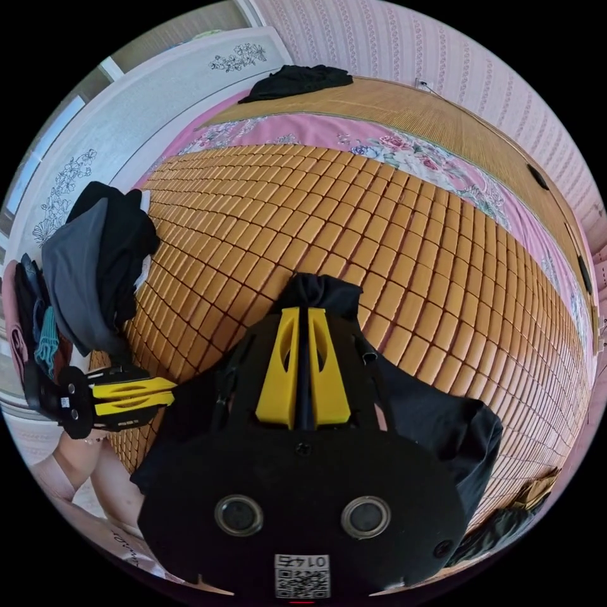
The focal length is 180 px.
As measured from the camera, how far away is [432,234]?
0.162 meters

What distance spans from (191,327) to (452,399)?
0.296 meters

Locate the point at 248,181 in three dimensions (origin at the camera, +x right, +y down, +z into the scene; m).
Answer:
(-0.085, -0.198, 0.227)

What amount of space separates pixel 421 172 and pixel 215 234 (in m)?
0.316

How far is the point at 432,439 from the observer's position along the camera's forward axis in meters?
0.117

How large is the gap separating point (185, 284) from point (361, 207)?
244 mm

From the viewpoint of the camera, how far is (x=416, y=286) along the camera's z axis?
0.155 m

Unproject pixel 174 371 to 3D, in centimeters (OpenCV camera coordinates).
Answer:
(-16.5, 7.9, 18.2)

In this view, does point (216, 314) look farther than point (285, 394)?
Yes

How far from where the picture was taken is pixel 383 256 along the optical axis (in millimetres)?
168

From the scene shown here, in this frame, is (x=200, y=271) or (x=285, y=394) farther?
(x=200, y=271)

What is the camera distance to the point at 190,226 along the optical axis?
9.00 inches

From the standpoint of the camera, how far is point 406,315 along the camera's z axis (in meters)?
0.152

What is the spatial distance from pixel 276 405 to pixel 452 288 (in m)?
0.196

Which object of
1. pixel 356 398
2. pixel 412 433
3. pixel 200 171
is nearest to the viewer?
pixel 356 398

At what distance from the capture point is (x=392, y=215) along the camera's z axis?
175 millimetres

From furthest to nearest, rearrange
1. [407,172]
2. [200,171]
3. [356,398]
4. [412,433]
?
1. [200,171]
2. [407,172]
3. [412,433]
4. [356,398]

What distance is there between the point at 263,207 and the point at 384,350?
0.220 m

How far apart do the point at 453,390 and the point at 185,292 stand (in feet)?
1.078

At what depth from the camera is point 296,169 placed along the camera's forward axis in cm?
21.6

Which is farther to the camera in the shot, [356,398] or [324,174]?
[324,174]

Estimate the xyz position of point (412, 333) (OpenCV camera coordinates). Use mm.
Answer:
(103, 23, 147)

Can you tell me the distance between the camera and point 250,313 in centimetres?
17.8
